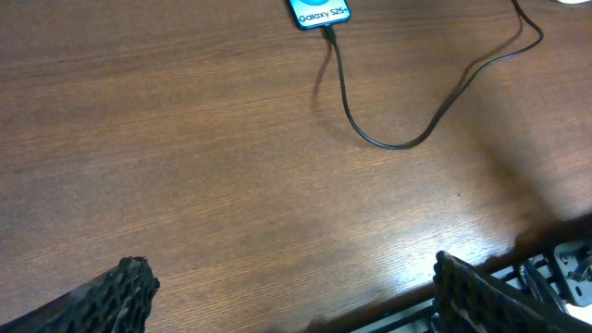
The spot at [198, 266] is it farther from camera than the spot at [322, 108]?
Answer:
nope
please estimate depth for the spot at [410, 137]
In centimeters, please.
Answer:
About 37.4 cm.
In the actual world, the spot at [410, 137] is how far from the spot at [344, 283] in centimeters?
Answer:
It comes to 19.3 cm.
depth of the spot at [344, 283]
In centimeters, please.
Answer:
Maybe 31.5 cm.
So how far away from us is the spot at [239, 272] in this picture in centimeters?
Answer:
I'd say 29.7 cm.
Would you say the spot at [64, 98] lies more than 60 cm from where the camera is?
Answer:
nope
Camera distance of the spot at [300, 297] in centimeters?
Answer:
30.3 cm, roughly.
